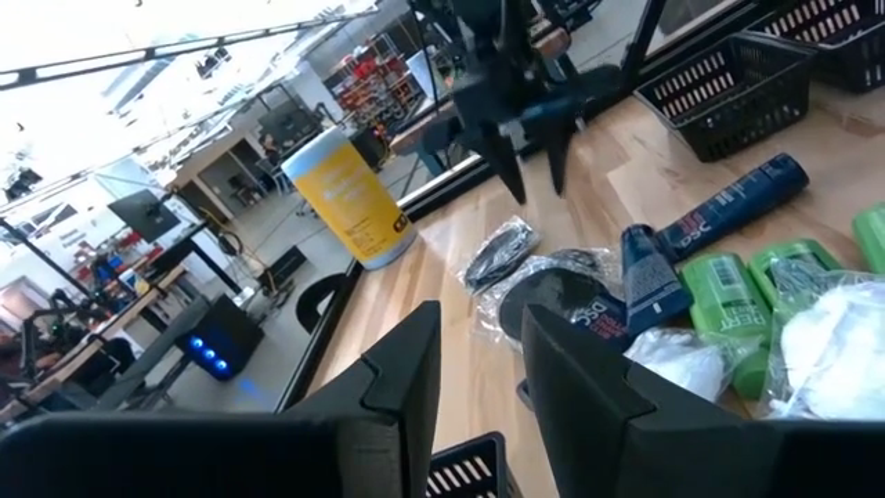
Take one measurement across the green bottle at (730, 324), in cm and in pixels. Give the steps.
True size ≈ 3.8 cm
Edges: (704, 339), (766, 306)
Apparent size = √((766 - 704)² + (339 - 306)²) = 70 px
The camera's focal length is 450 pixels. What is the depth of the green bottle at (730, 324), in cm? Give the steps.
Depth = focal length × true size / apparent size = 450 × 3.8 / 70 = 24.4 cm
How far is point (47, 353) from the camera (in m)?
3.03
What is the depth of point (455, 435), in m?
0.33
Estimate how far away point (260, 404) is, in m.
2.84
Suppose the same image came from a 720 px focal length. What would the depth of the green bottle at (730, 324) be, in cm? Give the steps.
Depth = focal length × true size / apparent size = 720 × 3.8 / 70 = 39.1 cm
